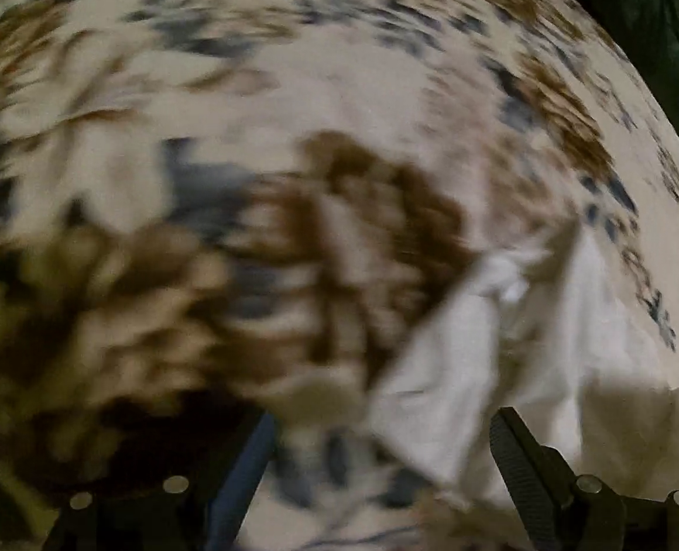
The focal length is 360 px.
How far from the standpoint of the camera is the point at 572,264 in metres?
0.197

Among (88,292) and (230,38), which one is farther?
(230,38)

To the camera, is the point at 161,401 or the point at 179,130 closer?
the point at 161,401

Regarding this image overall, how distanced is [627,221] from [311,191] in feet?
1.102

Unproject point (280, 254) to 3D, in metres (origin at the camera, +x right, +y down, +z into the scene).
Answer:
(-0.029, -0.010, 0.174)

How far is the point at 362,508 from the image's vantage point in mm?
149

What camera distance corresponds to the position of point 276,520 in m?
0.137

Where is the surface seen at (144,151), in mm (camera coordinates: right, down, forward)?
(-107, -69, 168)

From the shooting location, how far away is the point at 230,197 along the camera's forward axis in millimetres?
174

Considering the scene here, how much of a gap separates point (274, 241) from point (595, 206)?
0.293 meters

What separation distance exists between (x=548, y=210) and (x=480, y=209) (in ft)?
0.247

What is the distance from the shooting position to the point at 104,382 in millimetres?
133

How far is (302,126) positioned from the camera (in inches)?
7.77

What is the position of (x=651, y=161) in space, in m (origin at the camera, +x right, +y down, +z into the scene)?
(0.472, -0.197, 0.380)

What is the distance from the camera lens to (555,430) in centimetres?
16.3

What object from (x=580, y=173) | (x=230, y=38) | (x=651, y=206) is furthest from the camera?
(x=651, y=206)

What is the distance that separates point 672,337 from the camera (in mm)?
279

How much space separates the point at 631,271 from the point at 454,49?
10.73 inches

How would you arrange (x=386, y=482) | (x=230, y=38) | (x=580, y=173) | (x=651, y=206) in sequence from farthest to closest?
(x=651, y=206), (x=580, y=173), (x=230, y=38), (x=386, y=482)

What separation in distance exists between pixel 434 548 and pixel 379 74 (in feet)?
0.998

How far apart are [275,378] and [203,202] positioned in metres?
0.092

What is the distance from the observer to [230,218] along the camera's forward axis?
17.1 centimetres

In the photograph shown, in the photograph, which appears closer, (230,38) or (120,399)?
(120,399)
